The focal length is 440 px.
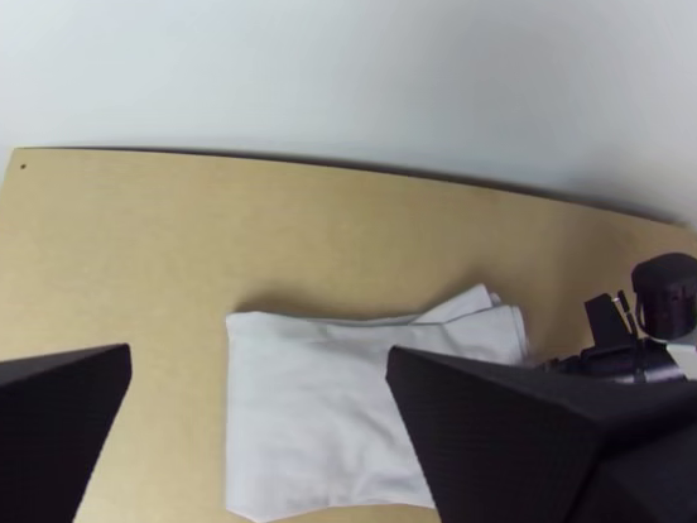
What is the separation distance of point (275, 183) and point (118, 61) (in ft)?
0.707

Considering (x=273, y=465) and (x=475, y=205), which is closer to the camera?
(x=273, y=465)

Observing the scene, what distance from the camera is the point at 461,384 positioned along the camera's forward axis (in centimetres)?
8.0

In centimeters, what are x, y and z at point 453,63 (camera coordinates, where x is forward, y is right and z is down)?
(38.4, 10.9, -18.7)

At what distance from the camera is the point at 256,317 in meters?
0.406

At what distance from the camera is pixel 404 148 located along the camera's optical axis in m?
0.511

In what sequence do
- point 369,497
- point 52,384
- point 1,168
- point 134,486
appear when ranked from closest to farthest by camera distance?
point 52,384, point 134,486, point 369,497, point 1,168

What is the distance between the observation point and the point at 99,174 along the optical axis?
418 mm

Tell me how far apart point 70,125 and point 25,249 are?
5.83 inches

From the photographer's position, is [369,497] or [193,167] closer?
[369,497]

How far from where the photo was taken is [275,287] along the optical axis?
43.2cm

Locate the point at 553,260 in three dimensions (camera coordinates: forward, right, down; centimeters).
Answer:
(54.6, 28.1, 0.2)

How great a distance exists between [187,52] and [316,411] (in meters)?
0.352

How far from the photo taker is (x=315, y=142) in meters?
0.487

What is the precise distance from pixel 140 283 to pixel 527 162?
50.4 cm

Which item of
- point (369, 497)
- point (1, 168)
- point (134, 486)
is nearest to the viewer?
point (134, 486)

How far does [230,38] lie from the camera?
32.9 centimetres

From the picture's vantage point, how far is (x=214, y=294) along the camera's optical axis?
16.20 inches

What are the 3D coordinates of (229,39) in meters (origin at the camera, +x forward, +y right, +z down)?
(0.329, -0.095, -0.191)

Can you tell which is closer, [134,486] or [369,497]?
[134,486]

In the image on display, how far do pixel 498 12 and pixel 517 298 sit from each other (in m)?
0.325

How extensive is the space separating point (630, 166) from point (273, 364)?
1.973 feet

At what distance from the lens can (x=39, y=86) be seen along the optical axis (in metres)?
0.327
